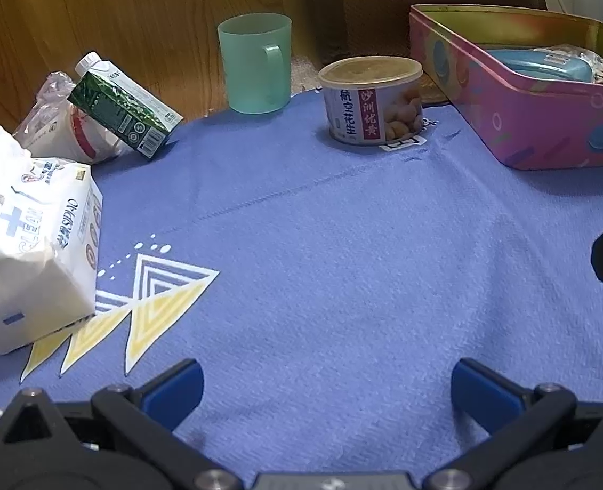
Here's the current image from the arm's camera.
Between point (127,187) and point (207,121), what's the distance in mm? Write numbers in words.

One hundred thirty-four millimetres.

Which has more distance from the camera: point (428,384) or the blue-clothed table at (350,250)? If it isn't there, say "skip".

The blue-clothed table at (350,250).

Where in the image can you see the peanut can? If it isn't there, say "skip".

(370,100)

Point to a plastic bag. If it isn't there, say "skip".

(56,132)

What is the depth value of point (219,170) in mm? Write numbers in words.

Three hundred twenty-three millimetres.

